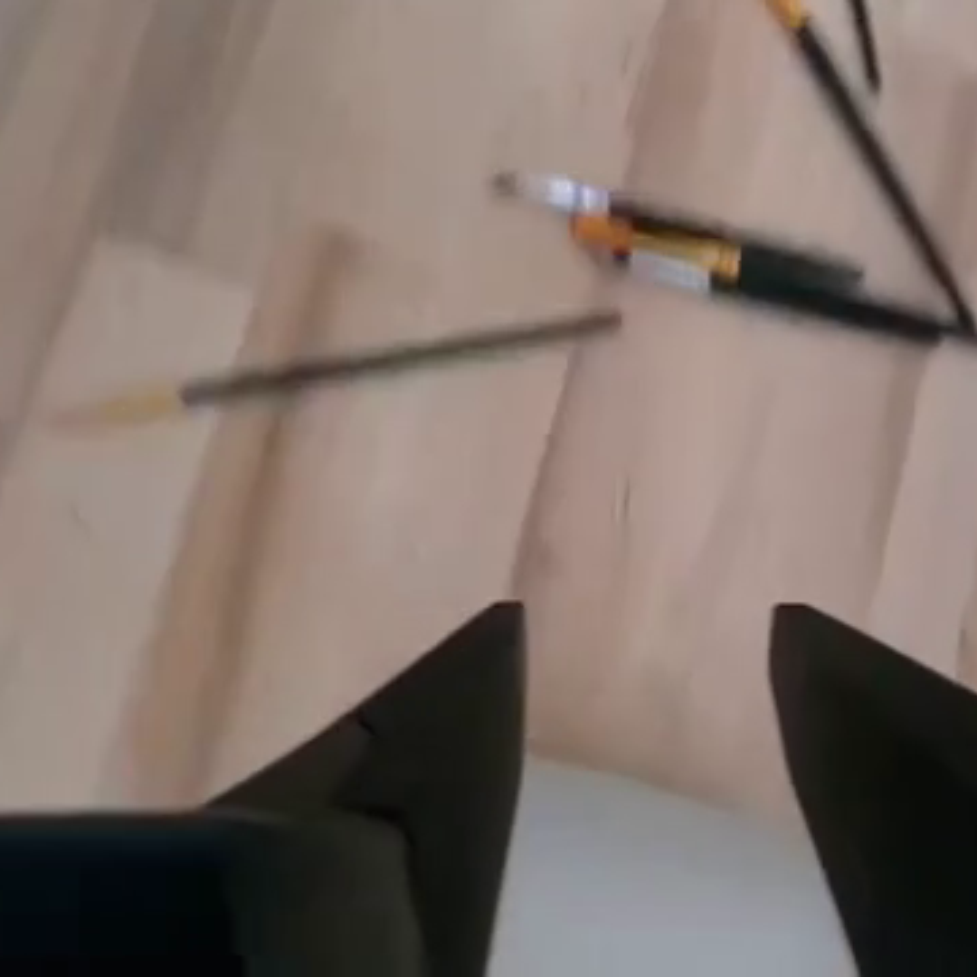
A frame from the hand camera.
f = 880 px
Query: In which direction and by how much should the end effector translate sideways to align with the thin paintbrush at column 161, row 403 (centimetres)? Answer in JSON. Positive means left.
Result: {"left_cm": 11.9}
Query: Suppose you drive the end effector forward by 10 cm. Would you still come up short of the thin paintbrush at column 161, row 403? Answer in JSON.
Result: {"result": true}
